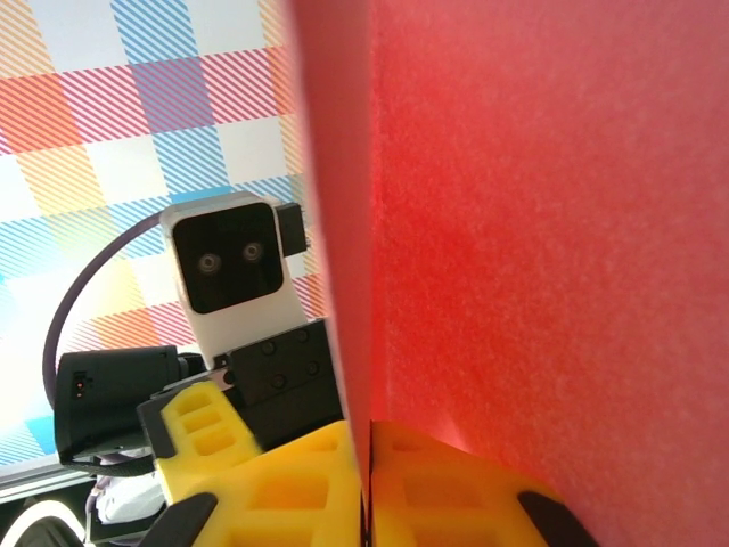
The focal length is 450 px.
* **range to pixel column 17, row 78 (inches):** 21
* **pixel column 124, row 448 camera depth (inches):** 9
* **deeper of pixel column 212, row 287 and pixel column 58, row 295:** pixel column 58, row 295
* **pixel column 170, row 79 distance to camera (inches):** 23
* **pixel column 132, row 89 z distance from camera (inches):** 23
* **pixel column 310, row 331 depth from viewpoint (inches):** 8
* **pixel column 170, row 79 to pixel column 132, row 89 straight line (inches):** 2
